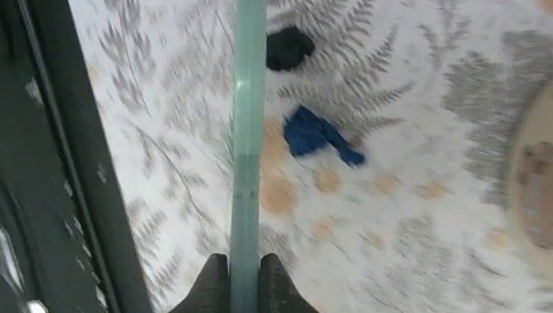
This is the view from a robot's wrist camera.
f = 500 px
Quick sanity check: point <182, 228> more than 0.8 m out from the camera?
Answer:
No
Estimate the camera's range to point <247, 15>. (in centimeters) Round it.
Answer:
Approx. 16 cm
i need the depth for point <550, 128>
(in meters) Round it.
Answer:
Approx. 0.32 m
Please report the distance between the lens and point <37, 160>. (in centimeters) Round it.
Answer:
Approx. 37 cm
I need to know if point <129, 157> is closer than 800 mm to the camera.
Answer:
Yes
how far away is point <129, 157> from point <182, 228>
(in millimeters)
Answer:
Approx. 68 mm
